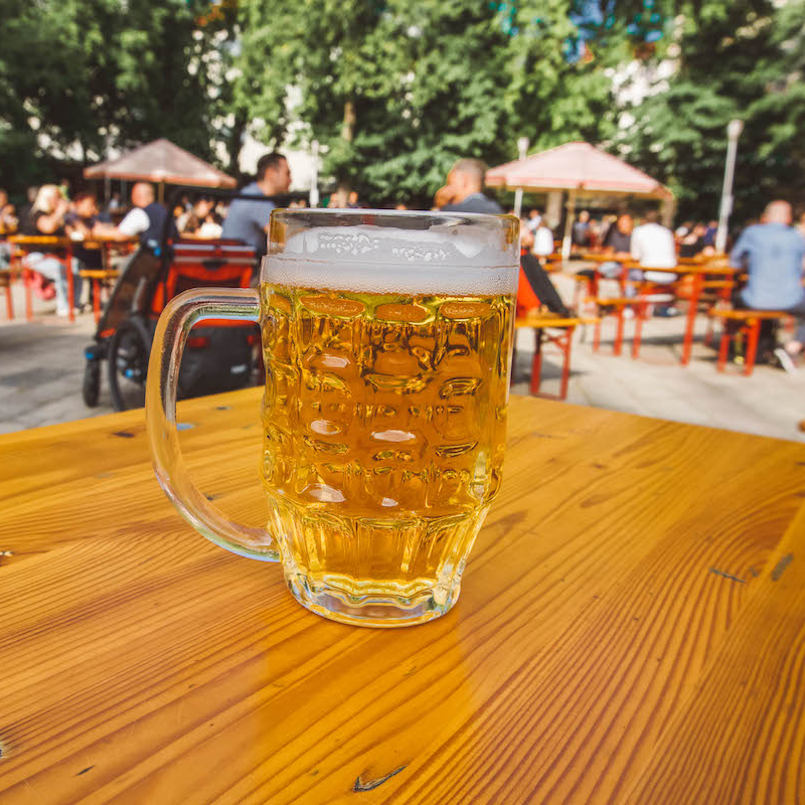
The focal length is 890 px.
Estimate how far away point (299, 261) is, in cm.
33.0
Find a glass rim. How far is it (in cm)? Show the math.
Pixel: (393, 213)
Opposite edges: (271, 213), (519, 221)
Span in the image = √((519 - 271)² + (221 - 213)²) = 248 px
Real span ≈ 8.8 cm
Distance from the camera = focal length × real span / span in the image = 890 × 8.8 / 248 = 31.6 cm
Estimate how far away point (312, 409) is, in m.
0.338
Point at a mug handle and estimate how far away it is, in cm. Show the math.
Pixel: (166, 417)
Opposite edges: (182, 294), (209, 539)
Span in the image = √((209 - 182)² + (539 - 294)²) = 246 px
Real span ≈ 9.5 cm
Distance from the camera = focal length × real span / span in the image = 890 × 9.5 / 246 = 34.4 cm
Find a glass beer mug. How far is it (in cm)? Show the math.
Pixel: (363, 403)
Opposite edges: (335, 619), (389, 213)
Span in the image = √((389 - 335)² + (619 - 213)²) = 410 px
Real span ≈ 15.3 cm
Distance from the camera = focal length × real span / span in the image = 890 × 15.3 / 410 = 33.2 cm
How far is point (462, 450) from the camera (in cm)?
33.6
